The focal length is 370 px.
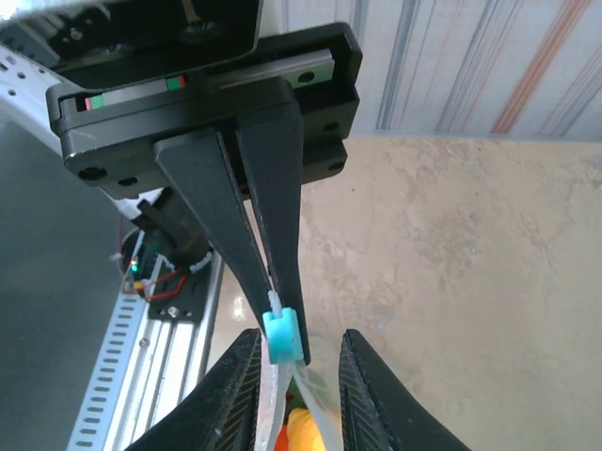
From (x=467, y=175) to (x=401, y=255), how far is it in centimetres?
19.5

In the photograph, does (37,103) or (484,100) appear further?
(484,100)

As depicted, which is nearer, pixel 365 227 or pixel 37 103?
pixel 37 103

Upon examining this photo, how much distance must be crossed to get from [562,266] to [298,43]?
546mm

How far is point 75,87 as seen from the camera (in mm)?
111

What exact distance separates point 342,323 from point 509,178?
14.44 inches

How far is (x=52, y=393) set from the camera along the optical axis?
1.421 ft

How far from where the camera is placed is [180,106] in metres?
0.11

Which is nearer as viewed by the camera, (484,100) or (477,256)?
(477,256)

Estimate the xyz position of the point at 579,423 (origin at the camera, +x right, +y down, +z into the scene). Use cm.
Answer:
(31.1, 22.2, 40.8)

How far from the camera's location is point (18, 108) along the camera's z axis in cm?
32.7

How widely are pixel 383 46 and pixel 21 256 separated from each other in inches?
24.73

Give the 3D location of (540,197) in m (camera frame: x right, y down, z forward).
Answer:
(0.376, -0.040, 0.572)

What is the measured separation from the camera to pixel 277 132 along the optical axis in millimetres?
113

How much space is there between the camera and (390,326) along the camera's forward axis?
469mm

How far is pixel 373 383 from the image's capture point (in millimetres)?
69

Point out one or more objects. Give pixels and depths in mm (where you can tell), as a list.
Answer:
- bag (310, 402)
- blue slider (281, 339): 105 mm

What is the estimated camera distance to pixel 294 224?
115 millimetres
